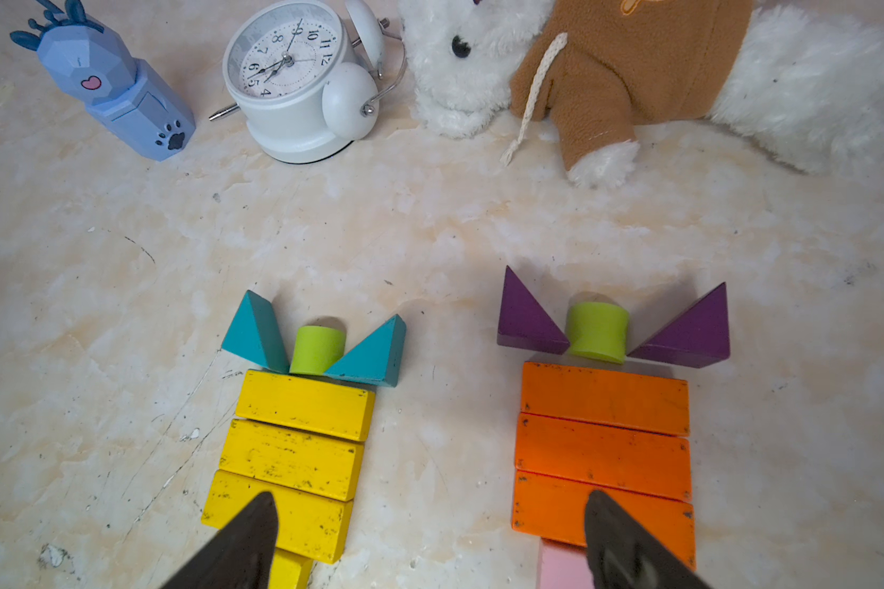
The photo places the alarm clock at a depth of 28.0 cm.
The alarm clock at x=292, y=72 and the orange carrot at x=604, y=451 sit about 33.0 cm from each other.
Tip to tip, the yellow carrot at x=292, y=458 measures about 9.2 cm.
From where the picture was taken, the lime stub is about 24.2 cm away.
